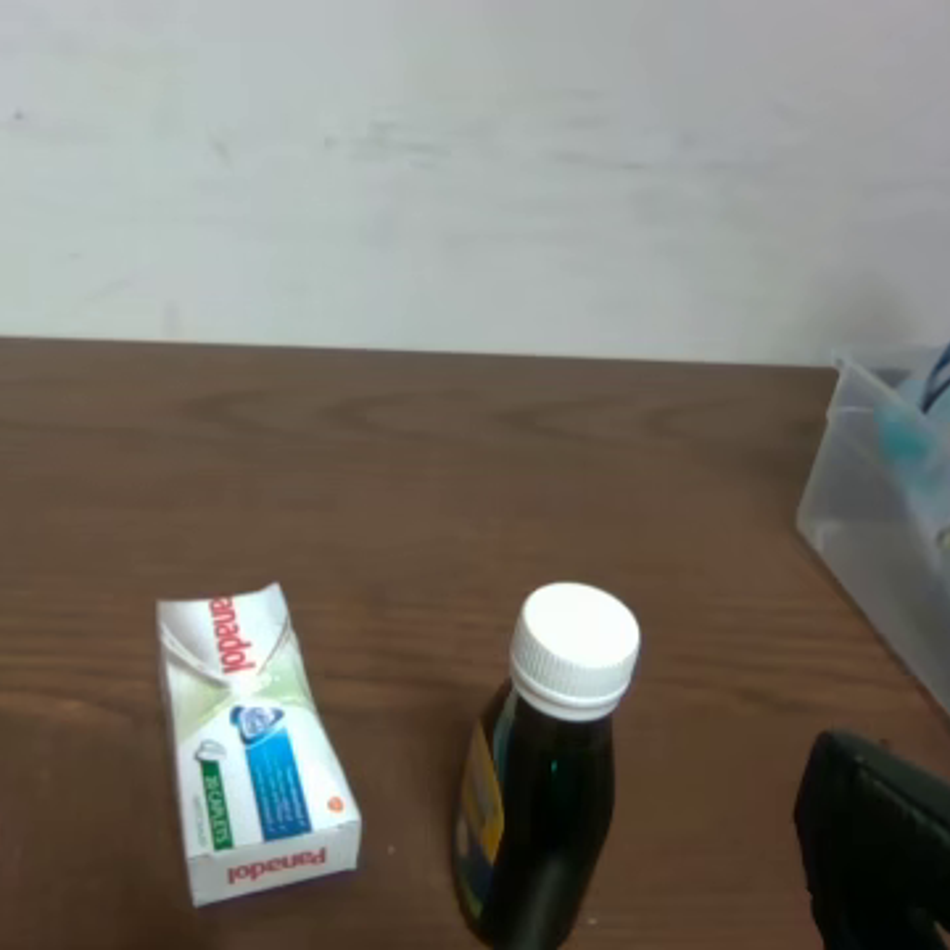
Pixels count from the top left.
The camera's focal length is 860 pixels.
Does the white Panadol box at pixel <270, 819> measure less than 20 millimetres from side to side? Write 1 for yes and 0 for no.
0
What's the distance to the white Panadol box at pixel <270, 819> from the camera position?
248 millimetres.
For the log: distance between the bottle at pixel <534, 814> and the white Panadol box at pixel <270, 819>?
77 millimetres.
